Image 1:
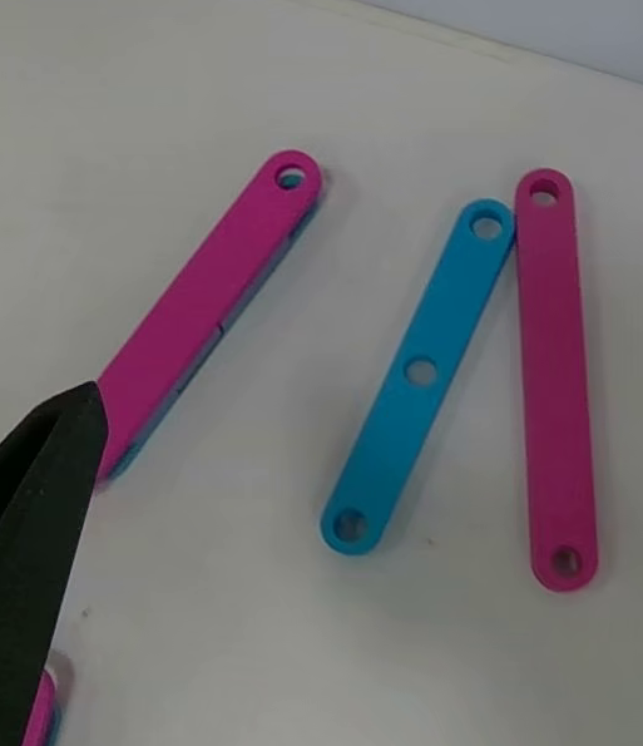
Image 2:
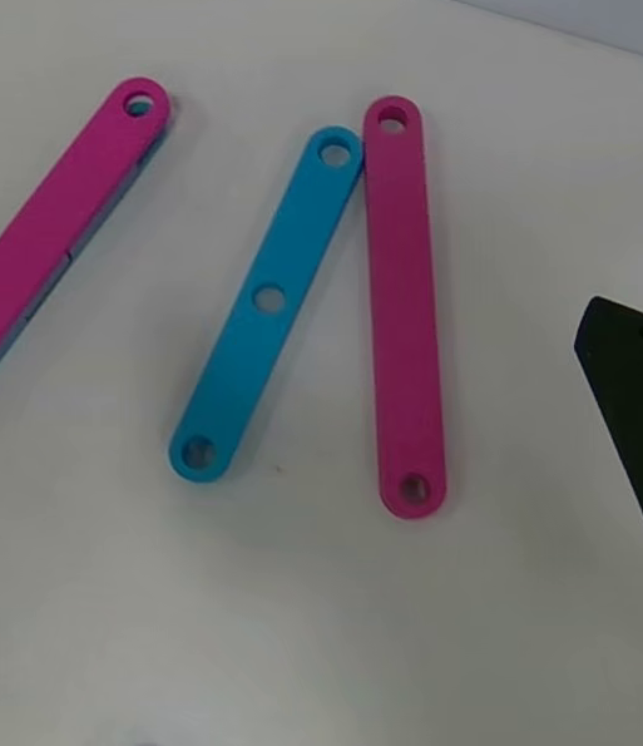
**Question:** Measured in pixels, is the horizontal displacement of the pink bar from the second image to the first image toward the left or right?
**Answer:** right

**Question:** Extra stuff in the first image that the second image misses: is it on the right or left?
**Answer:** left

